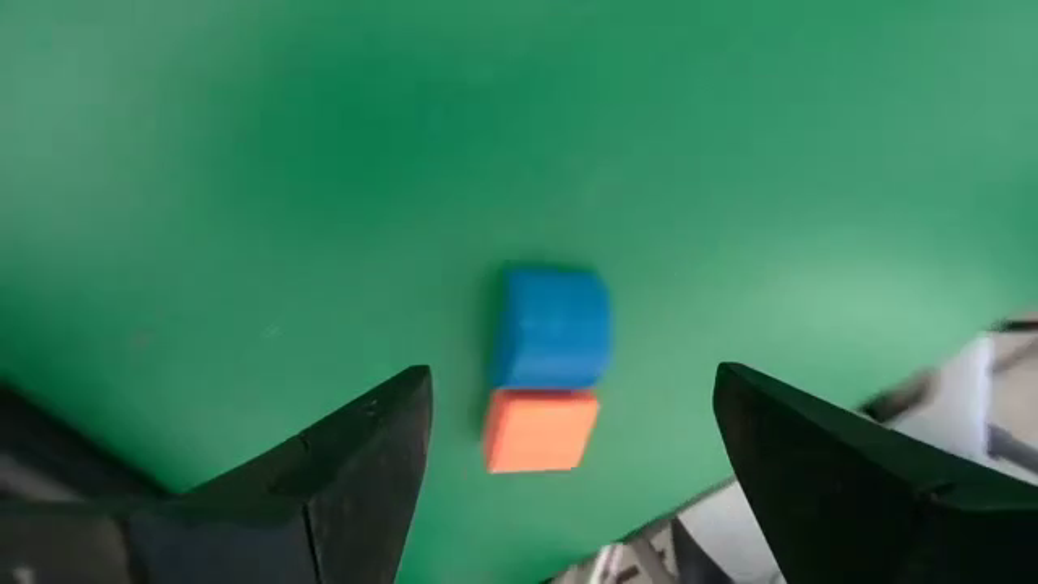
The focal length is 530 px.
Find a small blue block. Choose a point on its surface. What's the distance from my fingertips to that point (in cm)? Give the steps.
Where the fingertips would meet: pixel (572, 389), depth ≈ 11.0 cm
Small blue block: pixel (553, 333), depth ≈ 15.9 cm
Ahead = object depth − fingertip depth = 15.9 − 11.0 = 4.9 cm
Right of the fingertips ≈ -0.1 cm
Down from the fingertips ≈ -0.8 cm
Total distance = √(ahead² + right² + down²) = √(4.9² + (-0.1)² + (-0.8)²) = 5.0 cm
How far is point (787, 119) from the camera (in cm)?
17.0
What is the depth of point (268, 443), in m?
0.18
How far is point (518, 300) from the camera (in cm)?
16.1
